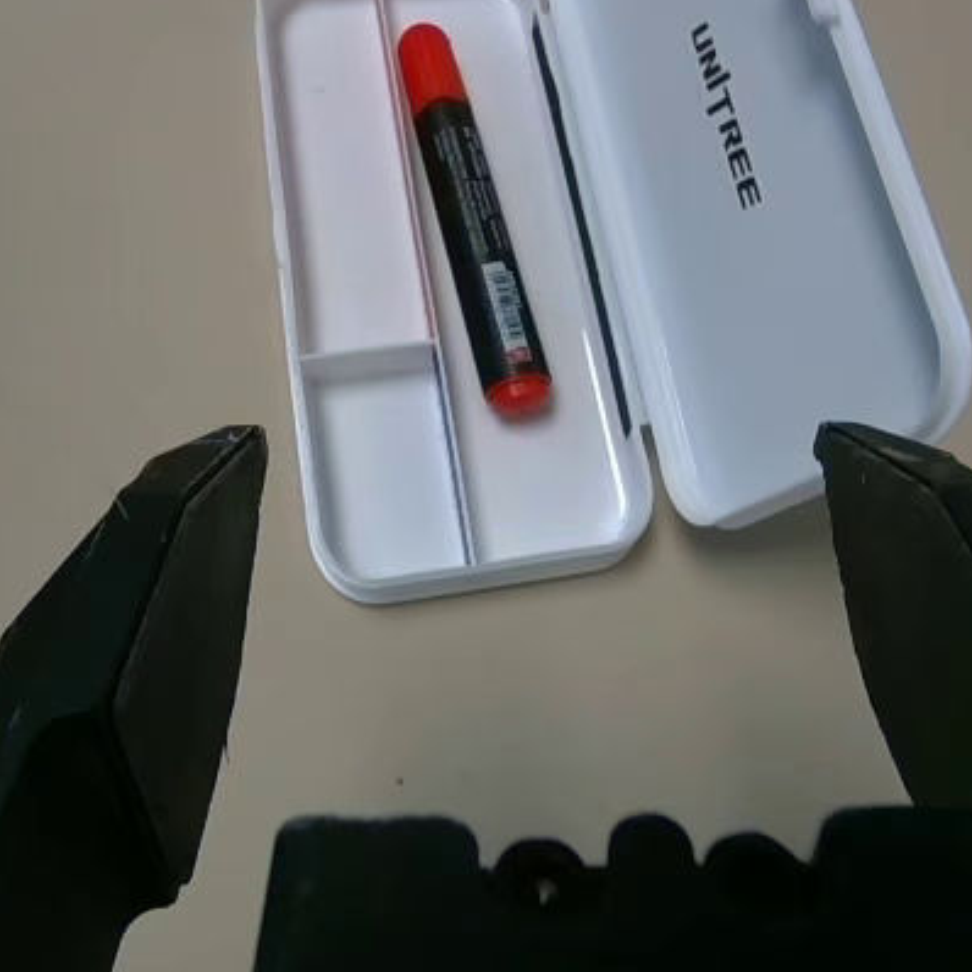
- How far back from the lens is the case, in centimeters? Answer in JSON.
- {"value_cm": 22.2}
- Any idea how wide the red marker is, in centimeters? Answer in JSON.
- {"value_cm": 1.6}
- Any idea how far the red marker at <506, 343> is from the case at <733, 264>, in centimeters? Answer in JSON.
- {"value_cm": 5.9}
